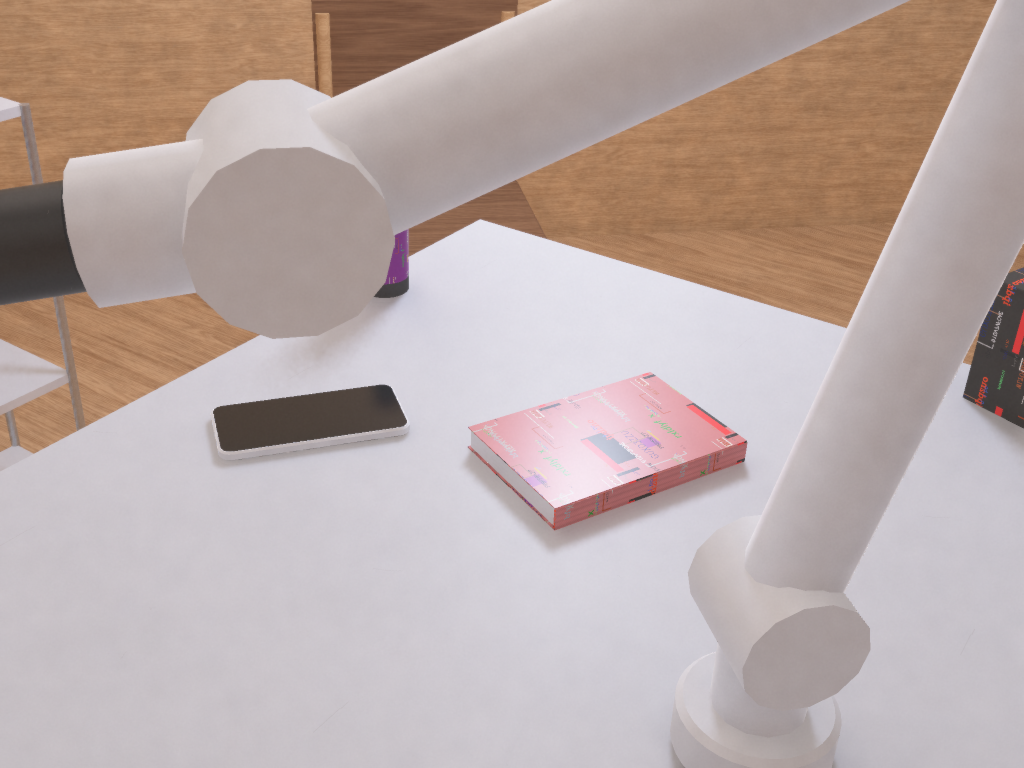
Q1. If you stretched a string from the spot at pixel 641,396 straight to the spot at pixel 177,766, how long would it be (mm)? A rough figure will do. Number only.
A1. 482

Q2. What's the range from the camera to the phone @ 307,422 (mm)? A rough figure will do. Number only.
A2. 958

Q3. The spot at pixel 702,380 closer than the spot at pixel 177,766?
A3. No.

Q4. Tell me which of the spot at pixel 598,273 and the spot at pixel 340,450 is more distant from the lens.
A4. spot at pixel 598,273

Q5. What's the 3D distance the phone @ 307,422 to the spot at pixel 702,380 (mm)? A rough figure will do. Number only.
A5. 347

Q6. What's the camera depth reading for the book @ 604,448 (mm)? A rough figure will do. Number only.
A6. 920

Q7. Camera-to-spot at pixel 985,483 range (mm)? A rough figure will do. Number only.
A7. 930

